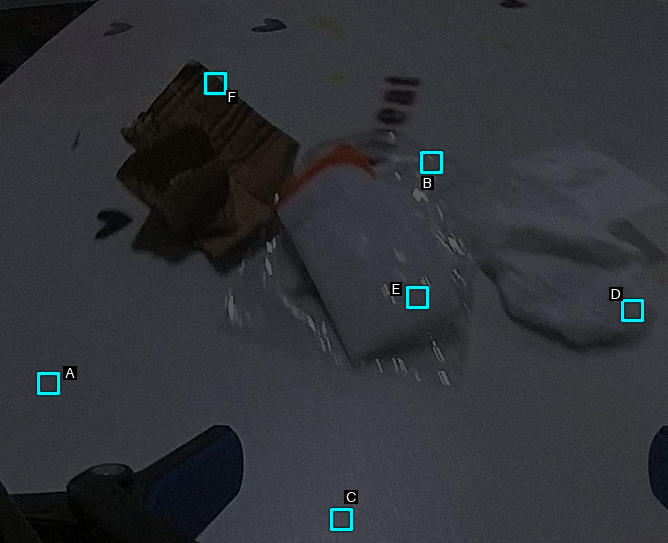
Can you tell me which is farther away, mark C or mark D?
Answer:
mark D
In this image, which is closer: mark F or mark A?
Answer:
mark A
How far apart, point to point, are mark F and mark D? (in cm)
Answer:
25.8cm
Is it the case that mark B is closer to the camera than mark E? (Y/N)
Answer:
N
